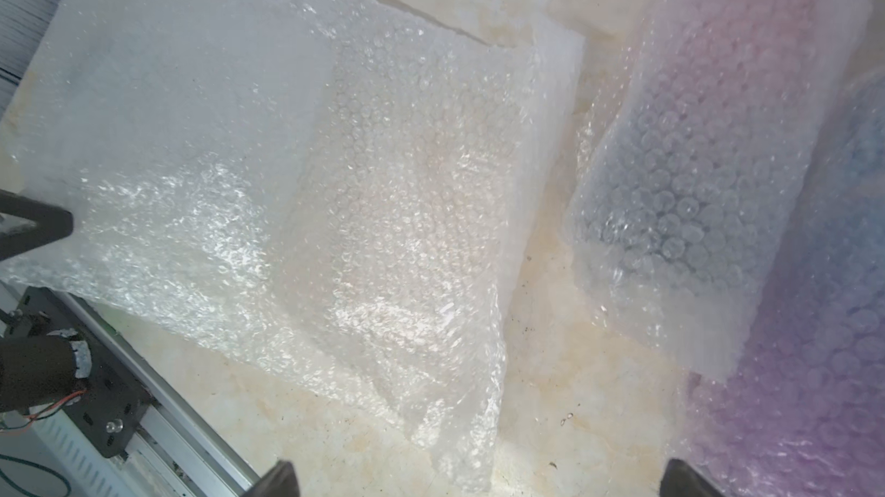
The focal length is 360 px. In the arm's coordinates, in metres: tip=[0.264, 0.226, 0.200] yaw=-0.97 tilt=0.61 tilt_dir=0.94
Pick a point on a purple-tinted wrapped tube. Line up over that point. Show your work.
Purple-tinted wrapped tube: at (866, 338)
Where the gripper would land: (539, 352)
Offset right in the image ~ 0.145 m
Offset up in the image ~ 0.024 m
Image right, in the arm's axes = (cos(yaw), sin(yaw)) = (cos(-0.97), sin(-0.97)) = (0.565, -0.825)
Image up, in the arm's axes = (-sin(yaw), cos(yaw)) = (0.825, 0.565)
Move = offset right * image right + offset up * image up = 0.145 * (0.565, -0.825) + 0.024 * (0.825, 0.565) = (0.102, -0.106) m
Target = tip + move = (0.264, 0.226) + (0.102, -0.106) = (0.366, 0.120) m
Distance to move = sqrt(0.102**2 + (-0.106)**2) = 0.147 m
Lined up before the move (within 0.02 m)? 0.147 >= 0.02, so no
